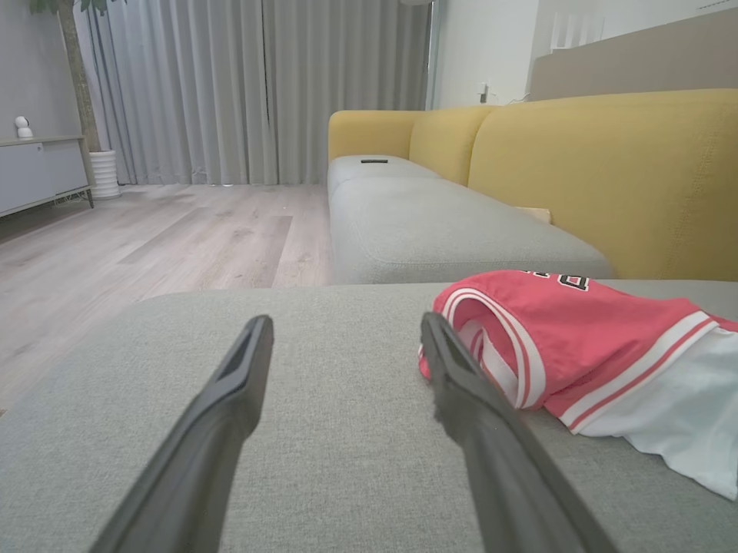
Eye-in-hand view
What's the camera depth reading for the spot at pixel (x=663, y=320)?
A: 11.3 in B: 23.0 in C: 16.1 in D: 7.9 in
A: 11.3 in
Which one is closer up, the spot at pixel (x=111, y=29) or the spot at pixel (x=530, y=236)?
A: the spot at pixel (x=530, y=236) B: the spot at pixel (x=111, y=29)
A: the spot at pixel (x=530, y=236)
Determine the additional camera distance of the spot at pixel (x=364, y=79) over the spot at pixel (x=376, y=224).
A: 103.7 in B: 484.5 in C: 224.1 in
A: 103.7 in
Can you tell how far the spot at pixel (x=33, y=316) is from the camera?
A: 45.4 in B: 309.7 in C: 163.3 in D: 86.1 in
A: 45.4 in
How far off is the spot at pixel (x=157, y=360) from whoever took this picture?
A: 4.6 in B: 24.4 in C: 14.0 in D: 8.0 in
C: 14.0 in
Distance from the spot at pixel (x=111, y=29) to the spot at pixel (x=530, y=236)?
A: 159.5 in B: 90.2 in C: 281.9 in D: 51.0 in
A: 159.5 in
